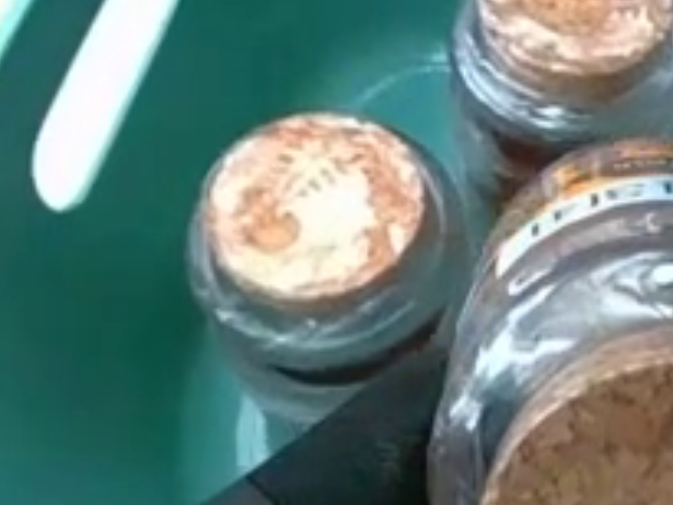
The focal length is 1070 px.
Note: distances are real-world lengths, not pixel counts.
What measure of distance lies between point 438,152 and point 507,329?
13.3 centimetres

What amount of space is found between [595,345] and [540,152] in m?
0.092

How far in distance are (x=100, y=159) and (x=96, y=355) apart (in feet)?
0.094

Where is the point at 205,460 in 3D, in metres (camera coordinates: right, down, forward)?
(-0.021, 0.035, 0.187)

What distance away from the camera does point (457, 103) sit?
17.2 centimetres

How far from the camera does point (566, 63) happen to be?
0.154 metres

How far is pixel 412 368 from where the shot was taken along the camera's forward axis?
10.4cm

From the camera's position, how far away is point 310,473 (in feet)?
0.261

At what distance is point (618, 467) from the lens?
0.073m

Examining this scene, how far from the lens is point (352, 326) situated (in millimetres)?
145

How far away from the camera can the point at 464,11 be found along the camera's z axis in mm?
165

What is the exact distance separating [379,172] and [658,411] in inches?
3.21

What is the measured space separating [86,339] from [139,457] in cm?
2.1

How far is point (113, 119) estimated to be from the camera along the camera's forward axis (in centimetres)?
16.9

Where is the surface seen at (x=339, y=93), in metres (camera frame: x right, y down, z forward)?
(0.002, -0.033, 0.220)

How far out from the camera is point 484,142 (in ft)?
0.563

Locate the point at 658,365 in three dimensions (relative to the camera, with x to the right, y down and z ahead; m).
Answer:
(0.022, 0.008, 0.071)
